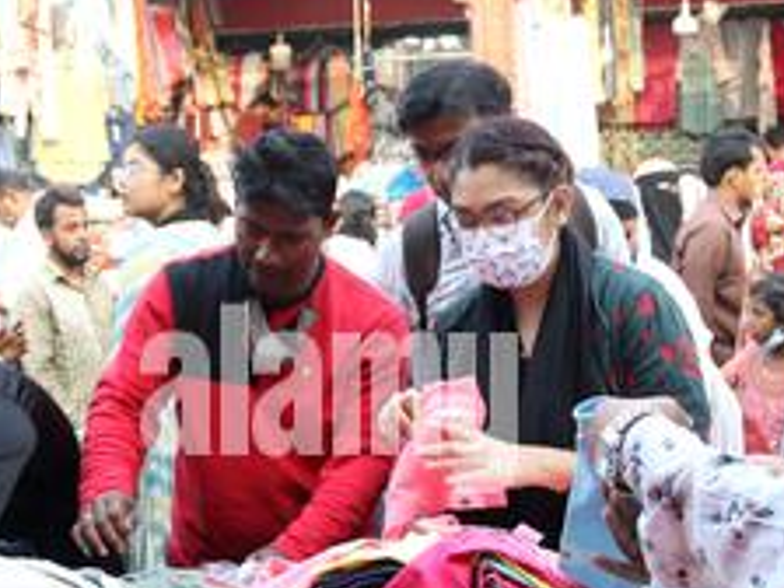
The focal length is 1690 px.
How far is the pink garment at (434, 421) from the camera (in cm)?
257.8
